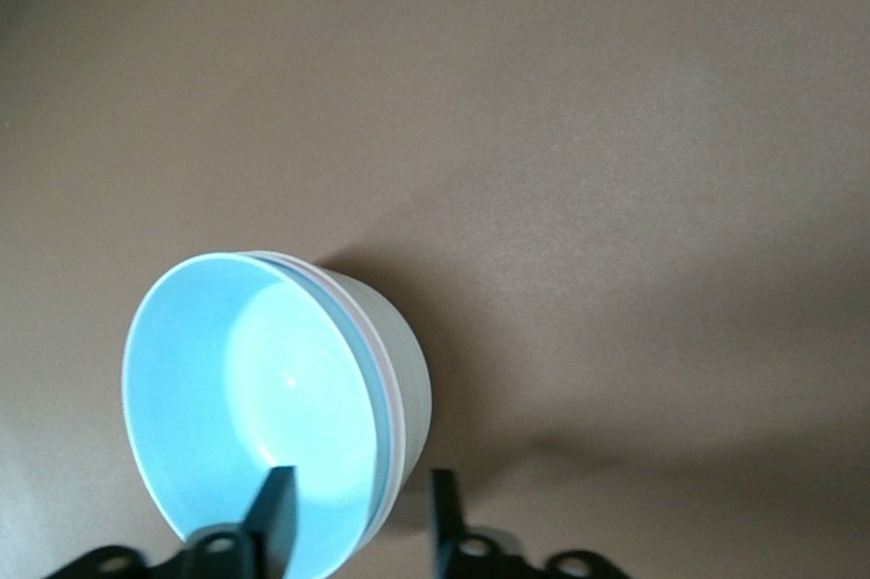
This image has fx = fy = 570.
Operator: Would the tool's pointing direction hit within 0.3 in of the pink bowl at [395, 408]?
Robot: no
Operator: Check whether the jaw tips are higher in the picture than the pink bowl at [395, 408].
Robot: no
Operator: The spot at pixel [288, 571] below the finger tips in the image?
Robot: yes
